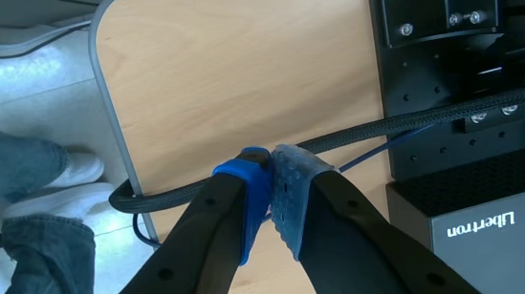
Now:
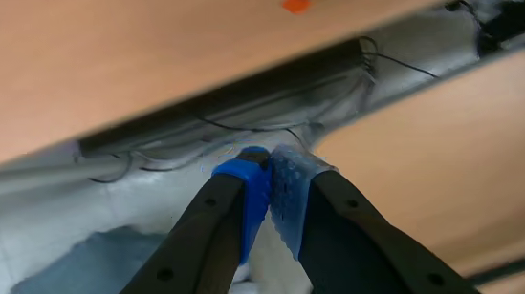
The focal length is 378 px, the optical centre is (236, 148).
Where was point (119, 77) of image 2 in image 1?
out of view
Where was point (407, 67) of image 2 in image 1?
out of view
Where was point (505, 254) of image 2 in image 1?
[308, 137]
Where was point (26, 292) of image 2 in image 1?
out of view
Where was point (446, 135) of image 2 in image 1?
[261, 4]
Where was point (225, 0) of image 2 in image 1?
out of view
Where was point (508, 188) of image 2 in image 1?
[318, 69]
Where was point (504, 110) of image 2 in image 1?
out of view
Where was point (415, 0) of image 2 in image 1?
out of view
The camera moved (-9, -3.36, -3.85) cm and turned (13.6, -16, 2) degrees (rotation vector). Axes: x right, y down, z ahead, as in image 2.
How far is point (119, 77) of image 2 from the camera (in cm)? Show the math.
In image 1: out of view, so can't triangulate
Depth by eye: about 41.5 cm
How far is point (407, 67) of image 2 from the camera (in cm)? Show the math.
In image 1: out of view, so can't triangulate
Depth by eye: about 92.1 cm
